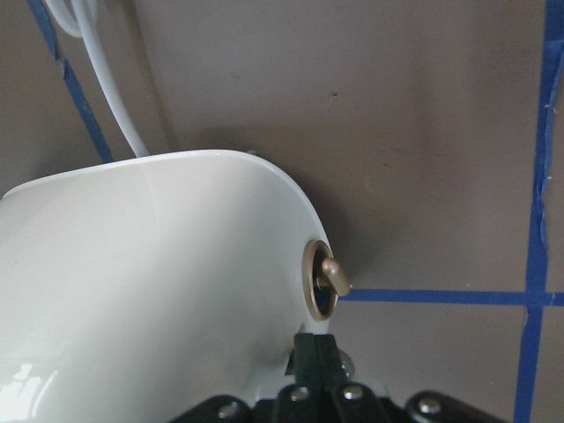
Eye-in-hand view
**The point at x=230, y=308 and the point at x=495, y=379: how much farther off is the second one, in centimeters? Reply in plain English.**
Behind the point at x=230, y=308, at a greater camera distance, sits the point at x=495, y=379, by 12.3 centimeters.

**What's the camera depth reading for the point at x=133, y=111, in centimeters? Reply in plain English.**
The range from the camera to the point at x=133, y=111 is 23.5 centimeters.

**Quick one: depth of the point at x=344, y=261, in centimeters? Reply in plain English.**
Relative to the camera, the point at x=344, y=261 sits at a depth of 25.0 centimeters.

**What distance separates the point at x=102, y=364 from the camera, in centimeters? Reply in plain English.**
The camera's distance to the point at x=102, y=364 comes out to 11.6 centimeters.

